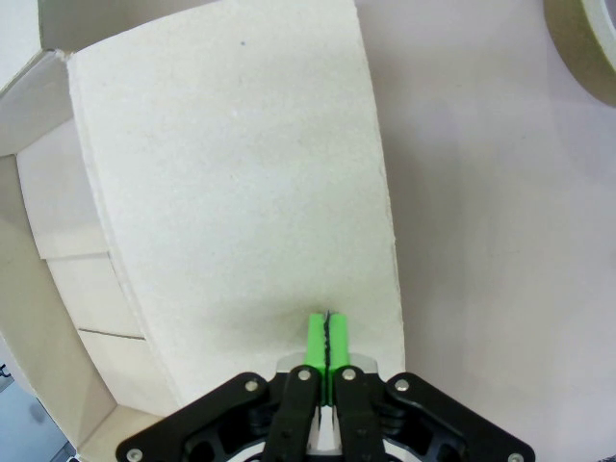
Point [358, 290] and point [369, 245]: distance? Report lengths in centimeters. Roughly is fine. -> They're about 2 centimetres apart.
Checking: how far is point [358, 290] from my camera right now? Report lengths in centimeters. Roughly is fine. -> 13 centimetres from the camera.
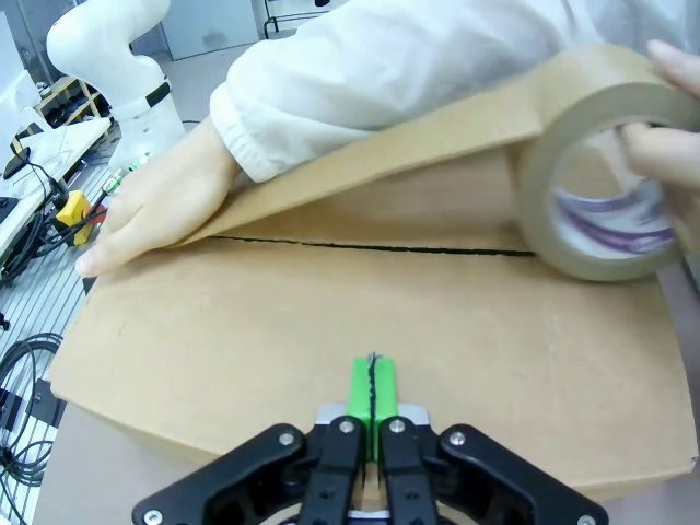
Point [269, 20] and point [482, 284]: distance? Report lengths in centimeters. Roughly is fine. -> They're about 416 centimetres apart.
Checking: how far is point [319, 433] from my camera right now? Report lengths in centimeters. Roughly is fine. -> 10 centimetres from the camera.
